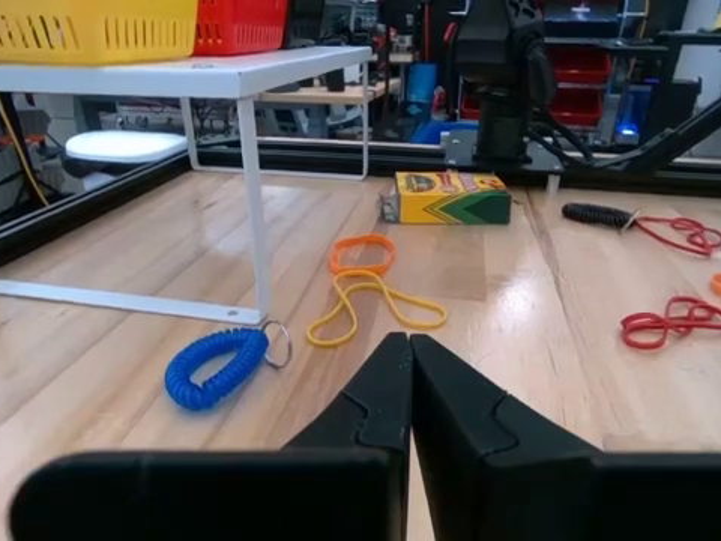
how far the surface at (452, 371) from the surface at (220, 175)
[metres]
Approximately 0.531 m
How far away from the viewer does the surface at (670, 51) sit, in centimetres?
Approximately 308.3 cm
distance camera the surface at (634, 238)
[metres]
Approximately 0.401 m
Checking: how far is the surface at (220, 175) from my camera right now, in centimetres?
Approximately 56.7 cm
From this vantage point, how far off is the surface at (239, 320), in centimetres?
Approximately 28.2 cm
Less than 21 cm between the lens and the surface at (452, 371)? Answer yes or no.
Yes
